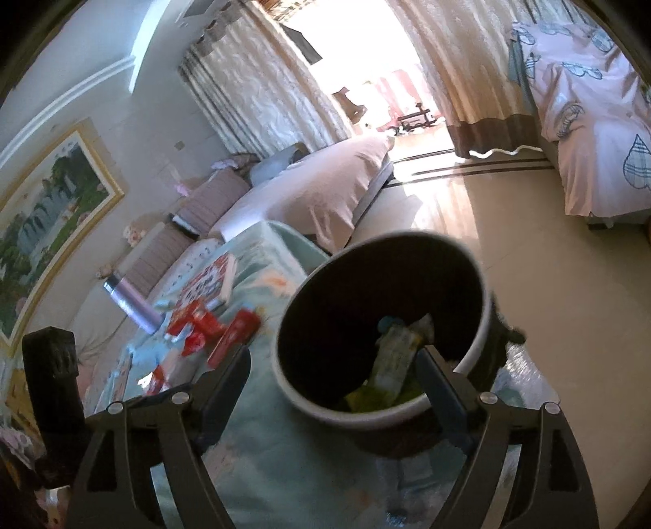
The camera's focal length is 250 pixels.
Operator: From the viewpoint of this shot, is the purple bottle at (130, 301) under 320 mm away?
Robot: No
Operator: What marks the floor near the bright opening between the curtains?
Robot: Dark stripes
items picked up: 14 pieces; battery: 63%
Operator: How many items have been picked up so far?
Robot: 14 pieces
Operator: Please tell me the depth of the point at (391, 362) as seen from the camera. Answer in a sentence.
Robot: From the look of it, the point at (391, 362) is 249 mm from the camera.
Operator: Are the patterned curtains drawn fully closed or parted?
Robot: The curtains are parted, letting bright light in between them.
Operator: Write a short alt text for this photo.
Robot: A robot gripper reaches toward a dark bin with some rubbish inside, in a sunlit living room with a sofa and a framed landscape picture.
